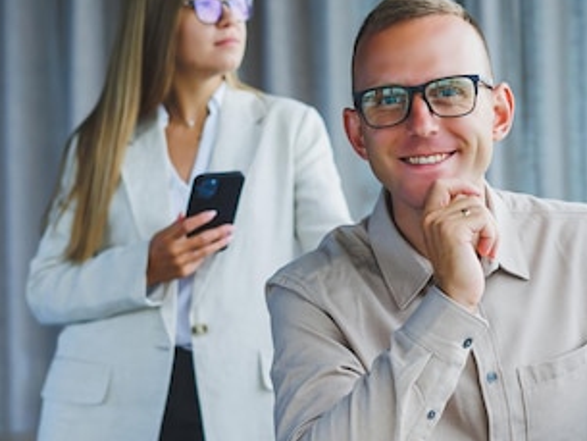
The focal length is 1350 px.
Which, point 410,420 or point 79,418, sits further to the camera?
point 79,418

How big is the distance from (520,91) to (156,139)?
1405 mm

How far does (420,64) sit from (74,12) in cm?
247

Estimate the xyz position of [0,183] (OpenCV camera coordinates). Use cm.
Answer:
(-86, -11, 402)

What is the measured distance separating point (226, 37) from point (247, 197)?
1.04ft

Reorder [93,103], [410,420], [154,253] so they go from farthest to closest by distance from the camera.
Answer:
[93,103] → [154,253] → [410,420]

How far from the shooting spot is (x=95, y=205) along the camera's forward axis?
268cm

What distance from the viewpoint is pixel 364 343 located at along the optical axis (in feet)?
5.38

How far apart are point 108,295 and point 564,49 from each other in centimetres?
174

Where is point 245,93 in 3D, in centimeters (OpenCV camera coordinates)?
(-10, -26, 276)

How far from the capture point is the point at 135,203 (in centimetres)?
267

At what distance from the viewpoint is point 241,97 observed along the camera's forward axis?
2.75 m

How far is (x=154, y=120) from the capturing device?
2.72 m

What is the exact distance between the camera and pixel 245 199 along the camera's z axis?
104 inches

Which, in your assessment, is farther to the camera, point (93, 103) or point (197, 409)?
point (93, 103)

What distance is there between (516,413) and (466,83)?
396mm

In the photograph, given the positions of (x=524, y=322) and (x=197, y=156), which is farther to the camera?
(x=197, y=156)

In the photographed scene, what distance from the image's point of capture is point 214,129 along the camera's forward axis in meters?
2.72

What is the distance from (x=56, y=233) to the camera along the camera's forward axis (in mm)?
2737

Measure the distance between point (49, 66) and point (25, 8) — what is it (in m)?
0.18

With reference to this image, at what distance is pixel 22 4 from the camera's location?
404cm

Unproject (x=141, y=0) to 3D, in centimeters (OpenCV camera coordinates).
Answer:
(-30, -43, 269)

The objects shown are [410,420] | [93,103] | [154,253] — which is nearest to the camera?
[410,420]
